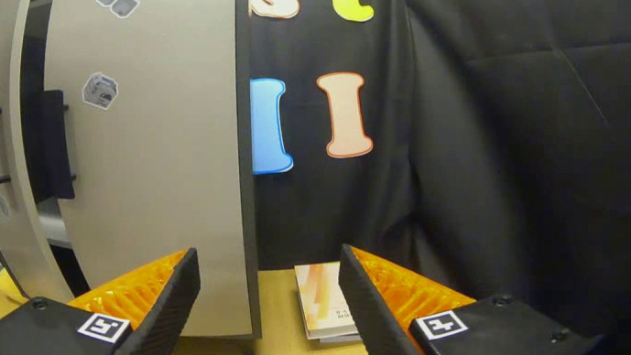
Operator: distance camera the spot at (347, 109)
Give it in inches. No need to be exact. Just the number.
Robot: 37
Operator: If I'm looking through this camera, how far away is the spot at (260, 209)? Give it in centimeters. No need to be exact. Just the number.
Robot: 89
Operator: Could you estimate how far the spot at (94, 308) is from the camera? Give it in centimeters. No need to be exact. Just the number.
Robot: 8
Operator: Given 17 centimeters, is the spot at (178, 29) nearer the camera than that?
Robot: no
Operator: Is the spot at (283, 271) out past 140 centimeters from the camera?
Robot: no
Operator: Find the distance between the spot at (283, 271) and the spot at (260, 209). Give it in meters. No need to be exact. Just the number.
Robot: 0.24
